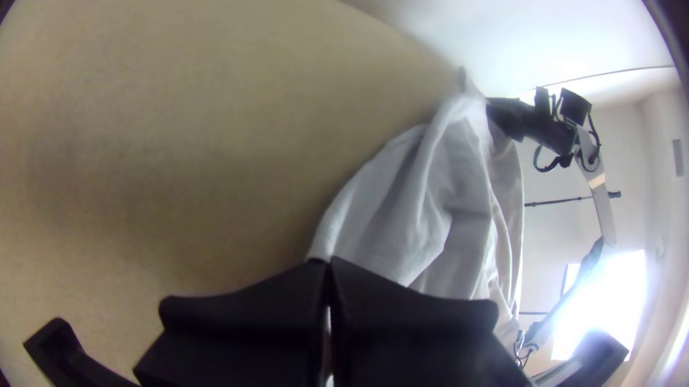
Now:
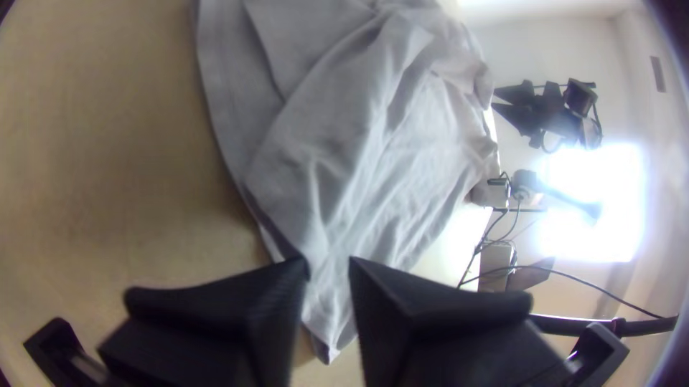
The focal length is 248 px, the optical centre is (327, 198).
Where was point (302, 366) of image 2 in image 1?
out of view
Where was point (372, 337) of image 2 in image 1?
on the gripper
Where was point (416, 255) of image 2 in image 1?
out of view
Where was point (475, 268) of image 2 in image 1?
out of view
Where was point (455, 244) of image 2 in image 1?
out of view
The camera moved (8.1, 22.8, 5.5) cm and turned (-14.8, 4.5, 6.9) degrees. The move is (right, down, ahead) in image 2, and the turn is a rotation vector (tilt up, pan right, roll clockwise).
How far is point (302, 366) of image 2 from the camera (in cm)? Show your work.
In image 1: out of view, so can't triangulate
Estimated depth ≈ 16.5 cm
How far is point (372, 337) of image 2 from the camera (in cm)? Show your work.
In image 1: it moves with the camera, so can't triangulate
Estimated depth ≈ 6.8 cm
